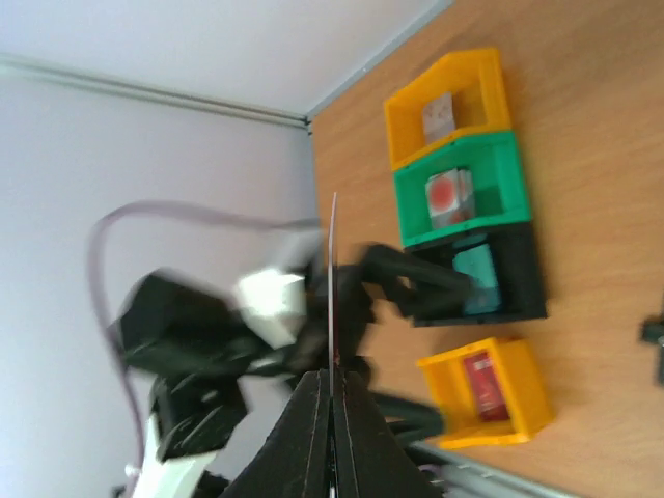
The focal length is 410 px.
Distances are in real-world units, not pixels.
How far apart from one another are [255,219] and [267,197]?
2.55 inches

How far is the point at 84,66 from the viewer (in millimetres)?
787

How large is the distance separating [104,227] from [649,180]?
2.840ft

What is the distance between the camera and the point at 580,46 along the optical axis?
18.90 inches

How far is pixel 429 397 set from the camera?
675 mm

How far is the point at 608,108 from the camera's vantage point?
0.454 meters

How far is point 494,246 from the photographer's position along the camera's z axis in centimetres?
56.0

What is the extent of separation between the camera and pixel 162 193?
0.869 metres

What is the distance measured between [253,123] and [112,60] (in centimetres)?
33.5

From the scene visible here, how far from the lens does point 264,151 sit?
101.9 cm

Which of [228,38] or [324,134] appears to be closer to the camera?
[228,38]

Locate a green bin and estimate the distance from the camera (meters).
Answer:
(459, 191), 0.587 meters

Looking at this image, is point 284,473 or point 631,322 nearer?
point 284,473

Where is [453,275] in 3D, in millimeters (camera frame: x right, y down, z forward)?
(86, 20, 280)

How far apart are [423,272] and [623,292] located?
0.299 metres

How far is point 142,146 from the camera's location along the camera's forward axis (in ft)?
2.821

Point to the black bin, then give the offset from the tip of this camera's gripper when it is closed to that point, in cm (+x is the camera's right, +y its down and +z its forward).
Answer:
(524, 272), offset (23.7, -0.2, 39.9)

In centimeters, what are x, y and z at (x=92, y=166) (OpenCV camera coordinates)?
(-46.9, -15.8, 80.3)
